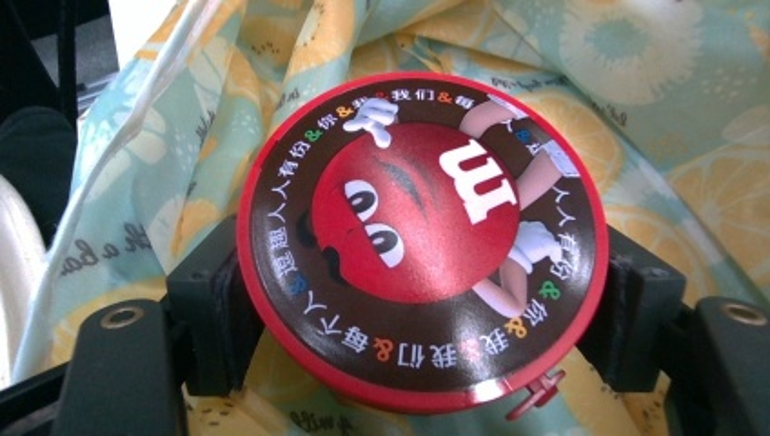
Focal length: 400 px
- Along the viewing direction, how far away is the round red candy tin? Answer in m. Leave out the unit.
= 0.070
- 0.1 meters of clearance, enough for the round red candy tin?
= yes
